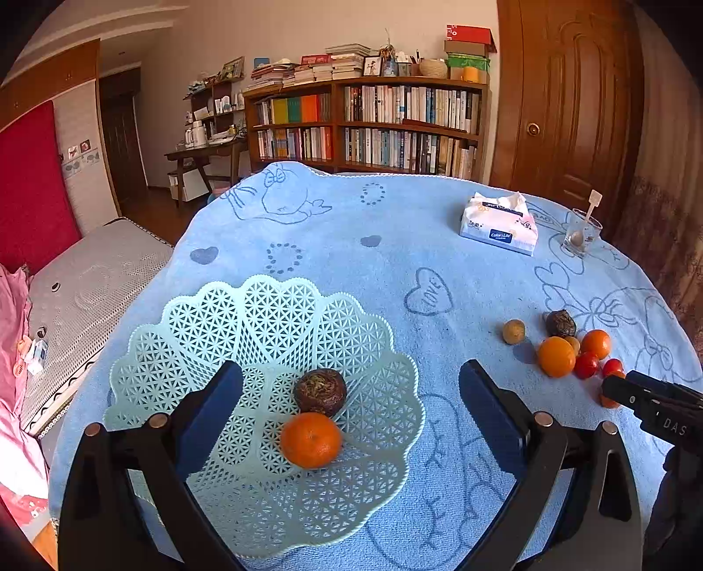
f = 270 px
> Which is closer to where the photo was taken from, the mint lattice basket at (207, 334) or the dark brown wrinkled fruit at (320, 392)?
the dark brown wrinkled fruit
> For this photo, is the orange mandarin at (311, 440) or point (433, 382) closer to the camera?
the orange mandarin at (311, 440)
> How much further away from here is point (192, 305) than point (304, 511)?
0.092 meters
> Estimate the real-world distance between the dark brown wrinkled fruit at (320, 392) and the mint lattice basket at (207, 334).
0.115 meters
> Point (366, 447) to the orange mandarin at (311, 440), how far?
0.038 meters
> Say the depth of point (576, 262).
0.349 meters
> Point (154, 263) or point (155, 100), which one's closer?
point (154, 263)
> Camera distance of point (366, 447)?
0.156 meters
